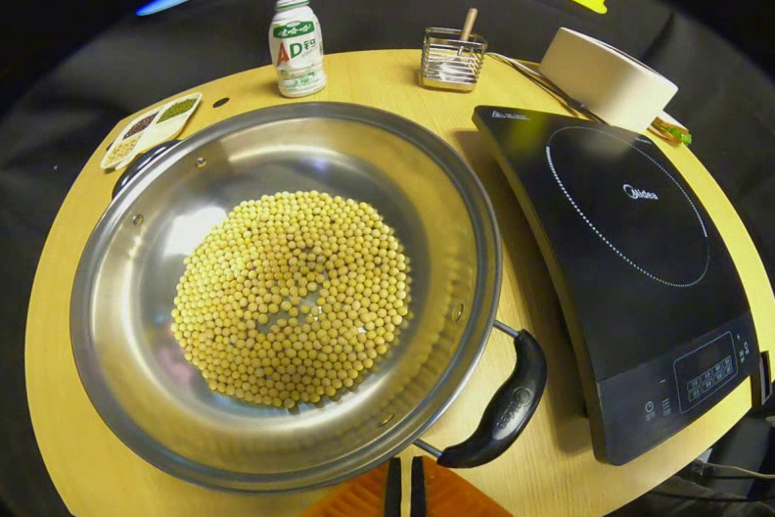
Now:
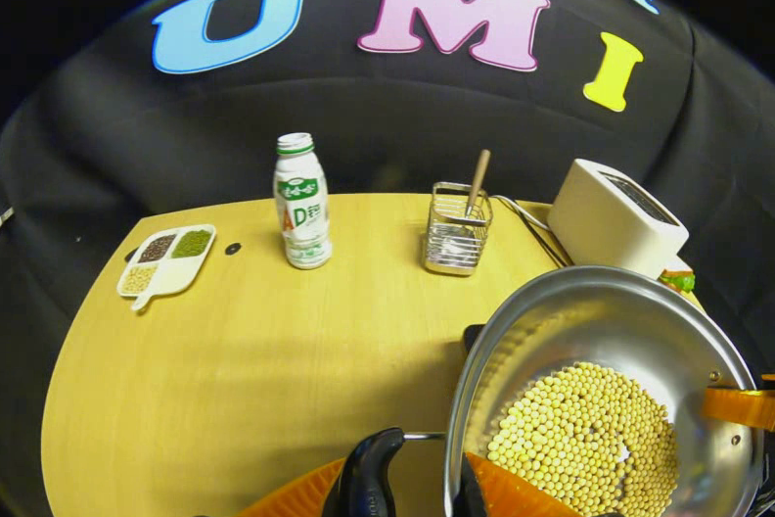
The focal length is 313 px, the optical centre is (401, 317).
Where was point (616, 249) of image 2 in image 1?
[608, 85]
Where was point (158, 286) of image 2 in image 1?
[143, 146]
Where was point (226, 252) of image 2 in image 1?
[214, 105]
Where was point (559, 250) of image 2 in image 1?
[554, 88]
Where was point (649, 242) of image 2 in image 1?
[638, 82]
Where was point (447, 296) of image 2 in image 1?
[450, 103]
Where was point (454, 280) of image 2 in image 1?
[455, 94]
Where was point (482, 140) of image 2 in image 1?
[468, 9]
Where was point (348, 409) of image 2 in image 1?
hidden
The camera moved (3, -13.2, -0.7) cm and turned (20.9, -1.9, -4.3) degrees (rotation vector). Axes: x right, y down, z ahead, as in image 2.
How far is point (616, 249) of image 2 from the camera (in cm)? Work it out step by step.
Same point in image 1: (608, 85)
Lens distortion: too large to triangulate
Estimated depth ≈ 34.2 cm
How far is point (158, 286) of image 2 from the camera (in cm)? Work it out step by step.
Same point in image 1: (143, 146)
Lens distortion: too large to triangulate
Estimated depth ≈ 34.7 cm
